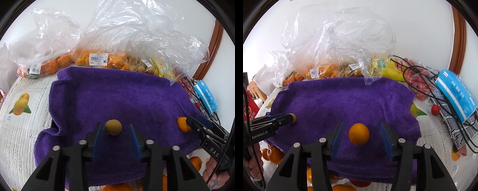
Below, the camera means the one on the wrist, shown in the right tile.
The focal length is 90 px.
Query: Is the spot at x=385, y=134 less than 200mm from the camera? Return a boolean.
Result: True
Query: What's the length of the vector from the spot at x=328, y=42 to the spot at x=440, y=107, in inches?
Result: 12.9in.
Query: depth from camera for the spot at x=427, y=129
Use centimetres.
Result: 14.4cm.
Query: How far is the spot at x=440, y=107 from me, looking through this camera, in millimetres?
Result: 159mm.
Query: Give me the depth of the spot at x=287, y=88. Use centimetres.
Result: 22.4cm.
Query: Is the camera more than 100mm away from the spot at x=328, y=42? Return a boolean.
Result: True
